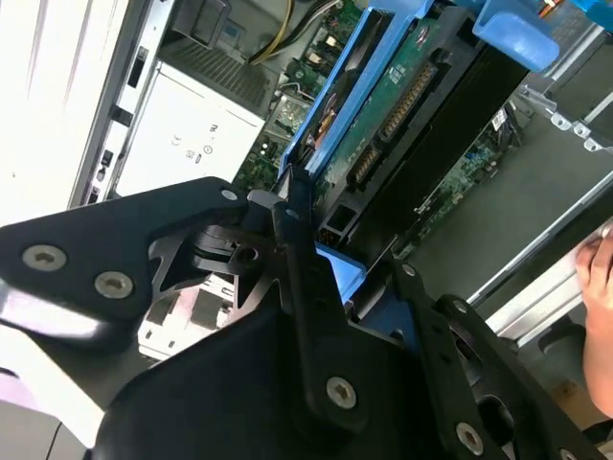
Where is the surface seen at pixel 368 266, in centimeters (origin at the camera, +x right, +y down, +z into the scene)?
(2.1, 1.3, 12.9)

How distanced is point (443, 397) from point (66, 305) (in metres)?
0.070

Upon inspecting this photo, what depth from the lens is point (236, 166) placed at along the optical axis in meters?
0.284

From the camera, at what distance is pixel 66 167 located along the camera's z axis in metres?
0.460

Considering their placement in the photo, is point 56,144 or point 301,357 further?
point 56,144

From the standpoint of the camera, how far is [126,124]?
0.849 ft

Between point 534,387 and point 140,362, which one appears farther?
point 534,387

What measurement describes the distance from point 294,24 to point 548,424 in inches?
14.48

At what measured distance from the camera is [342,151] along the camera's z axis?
135mm

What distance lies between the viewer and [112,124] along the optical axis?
0.845 feet

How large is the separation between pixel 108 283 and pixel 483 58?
0.105 metres

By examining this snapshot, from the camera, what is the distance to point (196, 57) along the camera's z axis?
0.951ft

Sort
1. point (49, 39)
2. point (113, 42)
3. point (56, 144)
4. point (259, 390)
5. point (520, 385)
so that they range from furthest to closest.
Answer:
point (56, 144), point (49, 39), point (113, 42), point (520, 385), point (259, 390)

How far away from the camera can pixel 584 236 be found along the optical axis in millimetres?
294

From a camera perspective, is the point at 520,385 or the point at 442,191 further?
the point at 442,191

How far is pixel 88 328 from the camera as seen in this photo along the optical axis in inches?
2.44

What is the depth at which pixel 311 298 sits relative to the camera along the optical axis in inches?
3.21

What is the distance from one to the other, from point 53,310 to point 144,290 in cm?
1.4

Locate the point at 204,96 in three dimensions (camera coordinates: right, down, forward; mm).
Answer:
(-68, -89, 257)

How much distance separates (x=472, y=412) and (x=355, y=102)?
103 millimetres

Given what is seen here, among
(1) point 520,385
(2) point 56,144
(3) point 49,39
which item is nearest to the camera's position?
(1) point 520,385

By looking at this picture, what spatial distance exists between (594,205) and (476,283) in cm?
11.0

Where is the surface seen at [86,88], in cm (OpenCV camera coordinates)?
(-23.7, -15.2, 40.9)
